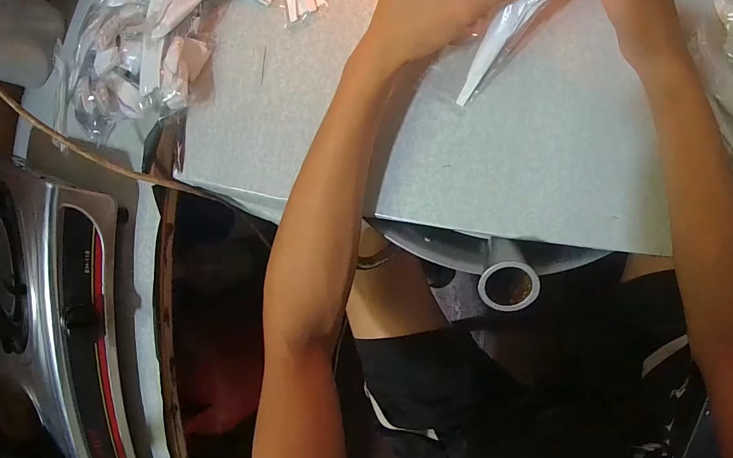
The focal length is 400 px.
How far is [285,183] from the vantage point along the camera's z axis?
1.191 feet

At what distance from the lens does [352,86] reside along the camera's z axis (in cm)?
27.5

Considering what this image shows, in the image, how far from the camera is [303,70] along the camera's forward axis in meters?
0.354

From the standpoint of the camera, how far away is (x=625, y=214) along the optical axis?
283 millimetres

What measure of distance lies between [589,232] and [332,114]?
0.228 meters

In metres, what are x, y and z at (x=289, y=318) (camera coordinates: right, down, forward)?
(-0.065, 0.073, 0.318)

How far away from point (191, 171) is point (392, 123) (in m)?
0.223

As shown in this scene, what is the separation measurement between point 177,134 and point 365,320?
0.993ft

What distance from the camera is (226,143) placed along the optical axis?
0.378 meters

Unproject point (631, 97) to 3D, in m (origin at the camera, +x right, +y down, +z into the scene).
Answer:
(0.225, -0.112, 0.274)

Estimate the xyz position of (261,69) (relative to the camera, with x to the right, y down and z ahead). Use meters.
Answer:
(-0.111, -0.152, 0.366)

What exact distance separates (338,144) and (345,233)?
69 mm

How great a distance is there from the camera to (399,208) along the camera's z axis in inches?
13.18

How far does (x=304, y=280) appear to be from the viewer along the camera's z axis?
31.2 centimetres

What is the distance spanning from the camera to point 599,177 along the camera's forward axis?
28.8 cm

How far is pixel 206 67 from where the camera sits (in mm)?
381
